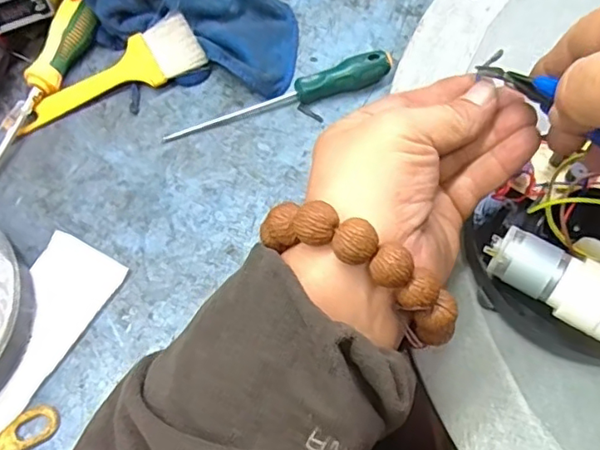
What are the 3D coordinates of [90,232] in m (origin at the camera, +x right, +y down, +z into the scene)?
(-0.135, 0.005, 0.371)

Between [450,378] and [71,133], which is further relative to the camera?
[71,133]

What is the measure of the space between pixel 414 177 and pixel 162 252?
0.181 m

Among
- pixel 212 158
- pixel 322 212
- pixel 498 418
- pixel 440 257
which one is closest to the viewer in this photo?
pixel 322 212

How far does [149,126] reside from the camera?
407mm

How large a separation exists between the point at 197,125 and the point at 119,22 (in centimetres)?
9.9

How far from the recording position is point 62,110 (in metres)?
0.416

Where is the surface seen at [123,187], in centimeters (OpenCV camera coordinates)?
(-11.9, -2.5, 38.6)

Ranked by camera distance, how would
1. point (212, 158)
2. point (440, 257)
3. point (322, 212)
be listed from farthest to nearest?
point (212, 158) → point (440, 257) → point (322, 212)

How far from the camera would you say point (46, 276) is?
36.3 cm

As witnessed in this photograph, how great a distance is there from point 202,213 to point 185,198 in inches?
0.66

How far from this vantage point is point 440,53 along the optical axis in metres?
0.404

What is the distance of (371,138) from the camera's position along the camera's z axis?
25.7cm

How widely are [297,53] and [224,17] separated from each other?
62 mm

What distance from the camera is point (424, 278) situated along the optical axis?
0.233m

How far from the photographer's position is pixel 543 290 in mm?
284

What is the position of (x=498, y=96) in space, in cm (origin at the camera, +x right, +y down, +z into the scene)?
(10.1, -6.5, 29.0)

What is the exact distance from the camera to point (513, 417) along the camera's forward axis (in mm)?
301

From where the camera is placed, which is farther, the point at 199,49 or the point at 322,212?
the point at 199,49

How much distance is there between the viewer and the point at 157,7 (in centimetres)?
43.0

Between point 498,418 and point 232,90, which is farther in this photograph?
point 232,90

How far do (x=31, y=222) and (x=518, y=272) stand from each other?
0.989 ft

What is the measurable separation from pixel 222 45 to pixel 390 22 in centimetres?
13.1
